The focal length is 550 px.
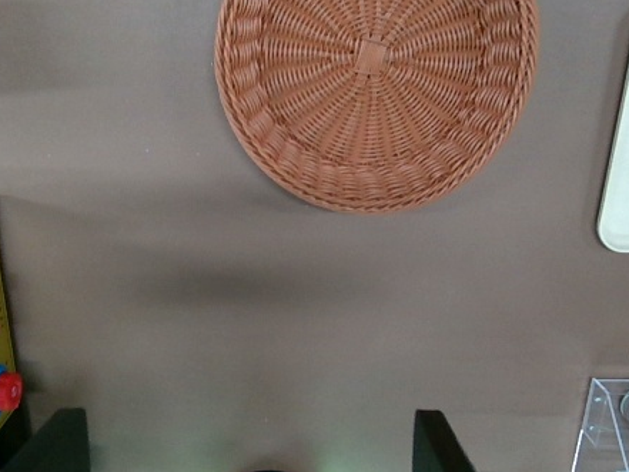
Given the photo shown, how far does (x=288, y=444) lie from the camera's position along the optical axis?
0.699 metres

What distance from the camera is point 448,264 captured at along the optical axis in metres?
0.632

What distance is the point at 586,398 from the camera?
0.694 meters

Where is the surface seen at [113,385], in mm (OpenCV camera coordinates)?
(-245, 182, 662)

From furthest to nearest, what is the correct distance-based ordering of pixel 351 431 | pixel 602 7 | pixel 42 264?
1. pixel 351 431
2. pixel 42 264
3. pixel 602 7

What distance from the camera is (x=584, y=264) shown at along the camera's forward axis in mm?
639

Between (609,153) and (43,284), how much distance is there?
2.100ft

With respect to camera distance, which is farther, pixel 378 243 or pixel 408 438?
pixel 408 438

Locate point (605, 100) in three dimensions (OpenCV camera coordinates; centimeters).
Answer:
(30.1, -14.0, 58.1)

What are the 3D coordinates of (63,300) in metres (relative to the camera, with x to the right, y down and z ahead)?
(-0.289, 0.074, 0.624)

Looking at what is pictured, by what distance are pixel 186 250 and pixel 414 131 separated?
10.91 inches

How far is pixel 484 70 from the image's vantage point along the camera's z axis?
1.792 feet

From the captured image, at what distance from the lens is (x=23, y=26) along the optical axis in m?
0.534

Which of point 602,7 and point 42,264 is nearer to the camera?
point 602,7

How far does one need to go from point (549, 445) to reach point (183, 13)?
0.675 m

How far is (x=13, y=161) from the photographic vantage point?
0.574 m

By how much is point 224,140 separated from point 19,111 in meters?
0.213

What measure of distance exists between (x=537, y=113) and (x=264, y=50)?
0.288 meters

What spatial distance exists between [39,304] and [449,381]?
1.627 feet

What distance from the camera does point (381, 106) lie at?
0.561 m

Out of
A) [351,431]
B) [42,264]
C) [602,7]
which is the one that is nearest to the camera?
[602,7]

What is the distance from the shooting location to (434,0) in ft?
1.741

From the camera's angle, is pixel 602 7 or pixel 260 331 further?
pixel 260 331
